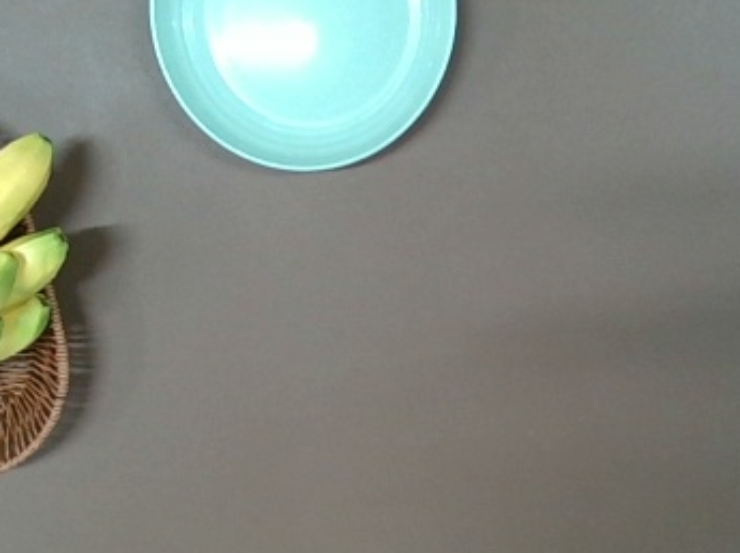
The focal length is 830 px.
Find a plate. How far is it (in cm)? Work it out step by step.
Location: (305, 5)
Edge pixels: (151, 8), (455, 8)
Apparent span = 455 - 151 = 304 px
True span ≈ 19.8 cm
Depth = focal length × true span / apparent span = 830 × 19.8 / 304 = 54.1 cm
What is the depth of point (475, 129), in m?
0.57
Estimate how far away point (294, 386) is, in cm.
62.5
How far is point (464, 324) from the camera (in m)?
0.60
